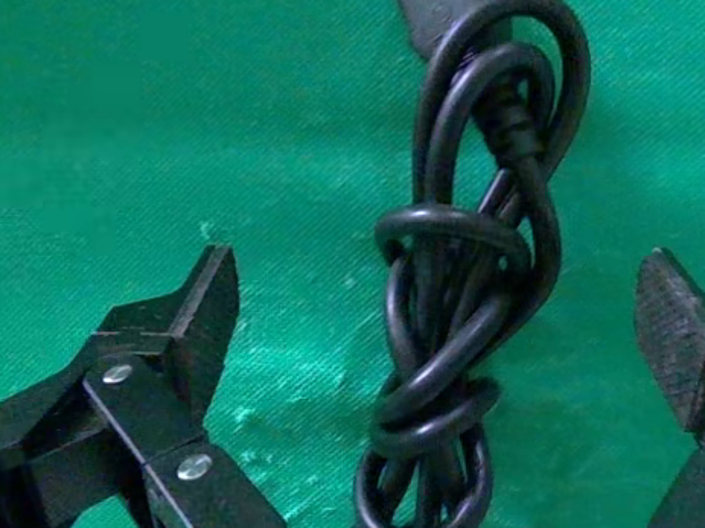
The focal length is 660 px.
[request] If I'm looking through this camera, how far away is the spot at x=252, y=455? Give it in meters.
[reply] 0.206 meters
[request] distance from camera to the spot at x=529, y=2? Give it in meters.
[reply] 0.138 meters
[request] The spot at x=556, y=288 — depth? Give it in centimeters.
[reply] 18.4 centimeters
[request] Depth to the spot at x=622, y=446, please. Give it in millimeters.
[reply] 191 millimeters
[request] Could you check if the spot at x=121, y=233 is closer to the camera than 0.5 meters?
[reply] yes
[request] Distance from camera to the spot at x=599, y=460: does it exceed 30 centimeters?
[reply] no
